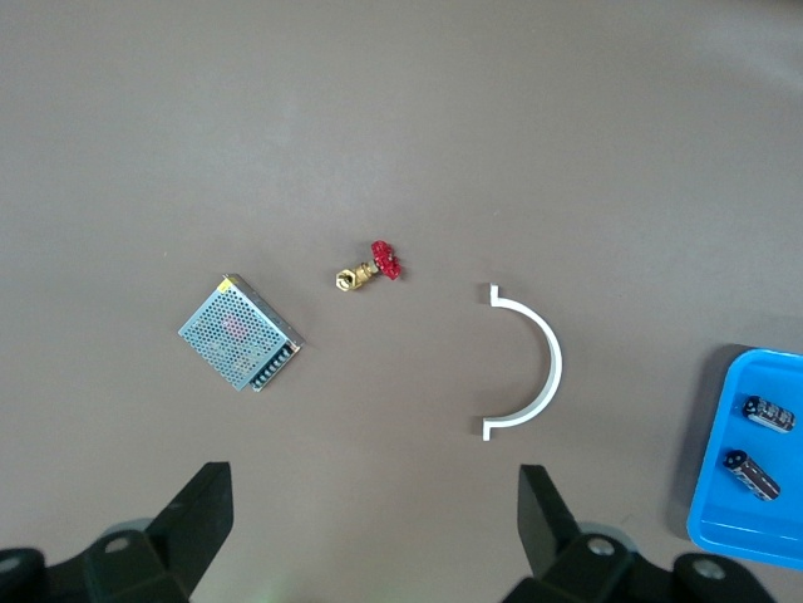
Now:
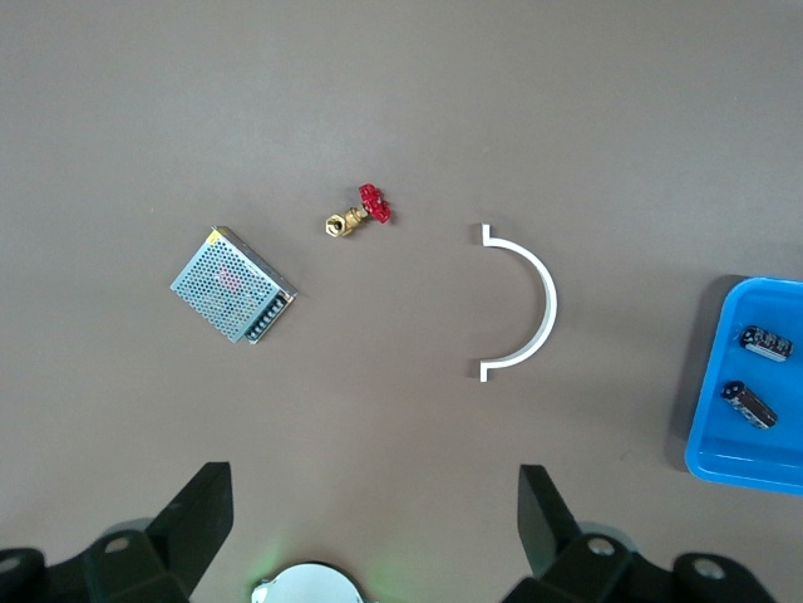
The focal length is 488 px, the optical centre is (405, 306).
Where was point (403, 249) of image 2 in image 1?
[411, 305]
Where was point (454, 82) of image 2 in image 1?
[468, 147]
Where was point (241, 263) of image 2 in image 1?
[250, 312]
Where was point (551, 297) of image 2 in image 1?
[556, 359]
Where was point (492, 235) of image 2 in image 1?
[500, 296]
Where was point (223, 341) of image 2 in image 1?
[228, 388]
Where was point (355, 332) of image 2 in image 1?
[360, 384]
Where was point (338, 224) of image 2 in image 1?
[348, 278]
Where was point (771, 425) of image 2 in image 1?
[773, 497]
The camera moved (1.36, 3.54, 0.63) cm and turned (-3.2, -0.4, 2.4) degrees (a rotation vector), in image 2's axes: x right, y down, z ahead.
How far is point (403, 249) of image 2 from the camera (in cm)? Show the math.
Match in image 1: (411, 305)
Lens distortion: small
Without the rotation = (411, 305) rotated by (3.2, 0.4, -2.4) degrees = (414, 277)
Parallax in y = 277 - 249 = 28 px
Pixels from centre = 277 - 306 = -29 px
Depth = (focal length * move down - pixels from centre * move ahead) / parallax = (488 * 3.54 - (-29) * 0.63) / 28 = (1727.52 - (-18.27)) / 28 = 1745.79 / 28 = 62.3 cm
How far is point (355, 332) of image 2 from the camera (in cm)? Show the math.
Match in image 1: (360, 384)
Lens distortion: small
Without the rotation = (360, 384) rotated by (3.2, 0.4, -2.4) degrees = (366, 358)
Parallax in y = 358 - 332 = 26 px
Pixels from centre = 358 - 306 = 52 px
Depth = (focal length * move down - pixels from centre * move ahead) / parallax = (488 * 3.54 - 52 * 0.63) / 26 = (1727.52 - 32.76) / 26 = 1694.76 / 26 = 65.2 cm
